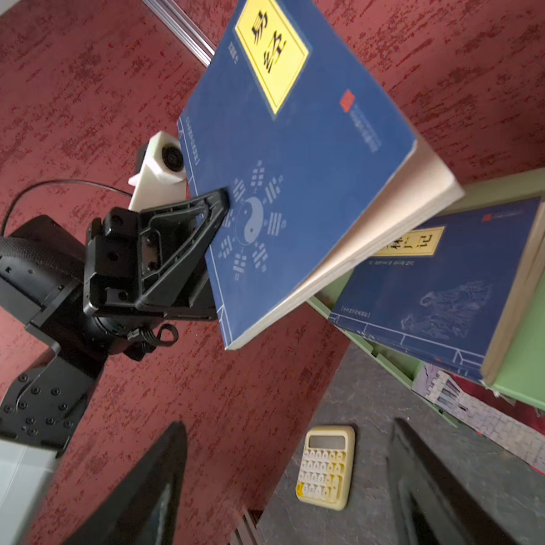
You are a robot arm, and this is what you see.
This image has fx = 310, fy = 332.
(1) In the image, which direction should the blue book located at (437, 298) be nudged to increase its distance from the yellow label located at (276, 52), left or right?
Solution: right
(2) With columns numbered from the right edge, is the column shift that would bring the blue book located at (437, 298) to the centre positive or negative?
Solution: positive
(3) Pulled directly away from the camera, would the blue book located at (437, 298) lead the way ahead of the yellow label located at (276, 52)?
Solution: yes
(4) For a time-of-flight sensor at the lens, would the yellow label located at (276, 52) or the blue book located at (437, 298) return its echo later? Answer the blue book located at (437, 298) or the yellow label located at (276, 52).
Solution: the blue book
